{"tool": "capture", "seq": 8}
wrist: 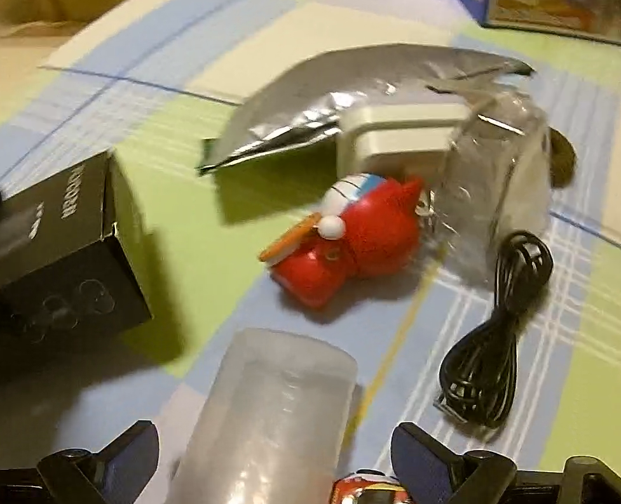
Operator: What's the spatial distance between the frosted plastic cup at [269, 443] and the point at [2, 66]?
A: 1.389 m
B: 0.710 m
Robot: A
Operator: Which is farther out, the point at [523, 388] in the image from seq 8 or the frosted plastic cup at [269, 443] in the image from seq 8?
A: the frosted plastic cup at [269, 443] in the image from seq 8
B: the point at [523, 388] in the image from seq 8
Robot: B
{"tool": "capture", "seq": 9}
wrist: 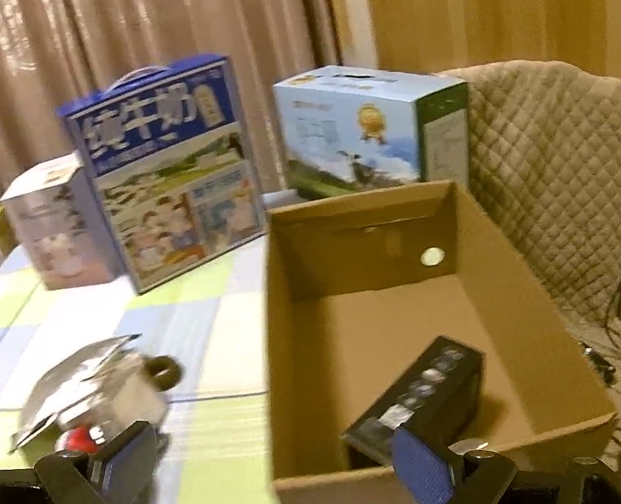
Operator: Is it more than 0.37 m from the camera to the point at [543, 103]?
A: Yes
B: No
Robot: A
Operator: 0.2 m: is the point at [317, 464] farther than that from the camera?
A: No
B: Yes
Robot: B
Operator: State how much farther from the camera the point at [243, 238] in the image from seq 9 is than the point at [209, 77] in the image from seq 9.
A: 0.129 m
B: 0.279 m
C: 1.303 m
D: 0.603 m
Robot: A
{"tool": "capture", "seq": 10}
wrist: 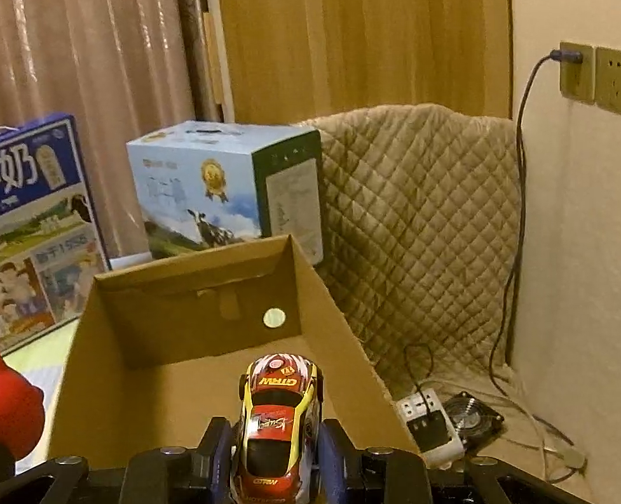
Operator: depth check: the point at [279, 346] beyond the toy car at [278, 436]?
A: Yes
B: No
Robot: A
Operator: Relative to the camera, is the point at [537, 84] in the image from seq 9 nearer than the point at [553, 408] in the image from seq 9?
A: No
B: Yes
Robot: A
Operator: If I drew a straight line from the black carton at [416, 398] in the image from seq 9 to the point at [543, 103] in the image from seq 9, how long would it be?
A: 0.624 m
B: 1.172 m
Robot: A
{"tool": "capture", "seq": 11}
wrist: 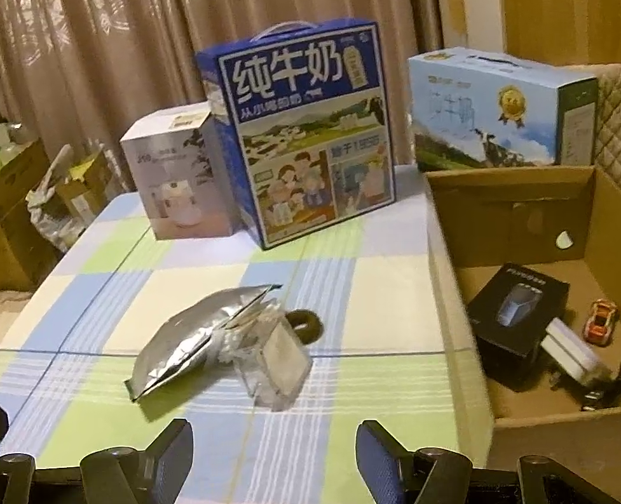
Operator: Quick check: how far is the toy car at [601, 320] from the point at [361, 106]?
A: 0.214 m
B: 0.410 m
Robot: B
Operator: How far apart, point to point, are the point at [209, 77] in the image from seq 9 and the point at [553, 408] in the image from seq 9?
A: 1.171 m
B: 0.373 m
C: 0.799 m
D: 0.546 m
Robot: D
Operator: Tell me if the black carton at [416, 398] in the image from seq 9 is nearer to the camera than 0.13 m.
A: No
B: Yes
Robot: A
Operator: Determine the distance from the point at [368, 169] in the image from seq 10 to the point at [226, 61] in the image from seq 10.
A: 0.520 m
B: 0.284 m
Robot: B
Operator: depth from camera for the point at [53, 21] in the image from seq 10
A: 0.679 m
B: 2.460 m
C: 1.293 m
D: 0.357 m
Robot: C
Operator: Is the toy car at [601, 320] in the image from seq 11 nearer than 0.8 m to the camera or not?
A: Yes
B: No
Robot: A
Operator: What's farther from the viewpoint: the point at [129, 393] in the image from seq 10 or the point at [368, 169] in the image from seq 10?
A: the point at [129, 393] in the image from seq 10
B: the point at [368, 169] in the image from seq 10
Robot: B
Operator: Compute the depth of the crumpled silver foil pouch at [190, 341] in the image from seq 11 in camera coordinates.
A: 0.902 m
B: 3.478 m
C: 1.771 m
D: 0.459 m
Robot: D
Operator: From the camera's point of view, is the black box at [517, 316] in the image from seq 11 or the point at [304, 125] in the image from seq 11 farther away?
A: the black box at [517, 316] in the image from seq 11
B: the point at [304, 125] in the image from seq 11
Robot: B
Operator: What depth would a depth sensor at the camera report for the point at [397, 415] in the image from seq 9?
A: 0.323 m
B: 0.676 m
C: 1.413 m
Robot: A
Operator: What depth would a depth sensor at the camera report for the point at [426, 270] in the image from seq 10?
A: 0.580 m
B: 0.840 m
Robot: B
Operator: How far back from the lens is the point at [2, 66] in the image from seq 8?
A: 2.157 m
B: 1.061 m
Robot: B
